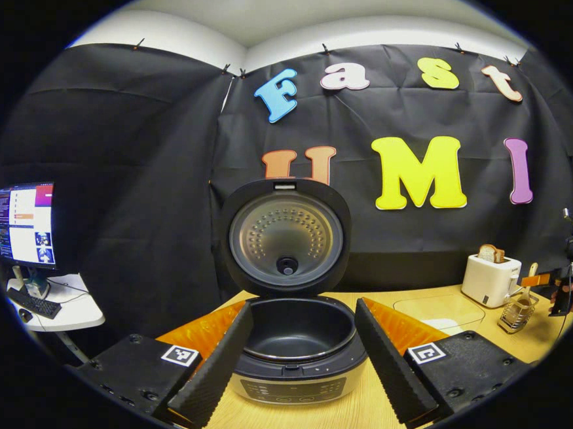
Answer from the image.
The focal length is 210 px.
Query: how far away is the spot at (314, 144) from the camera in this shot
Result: Around 76.9 cm
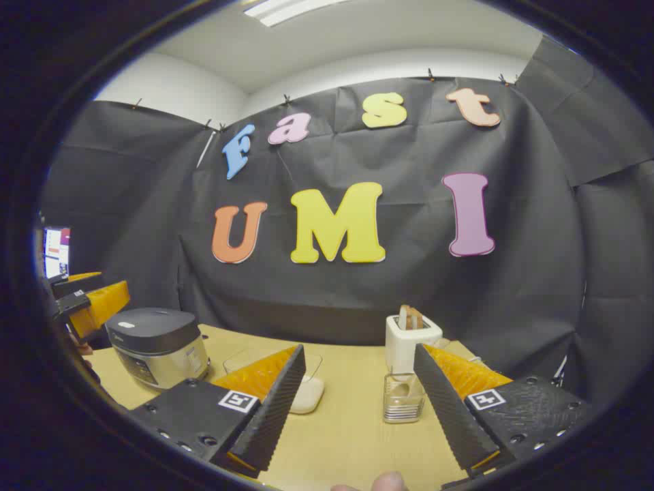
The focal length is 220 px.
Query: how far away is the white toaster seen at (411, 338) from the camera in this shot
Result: Around 43.7 cm
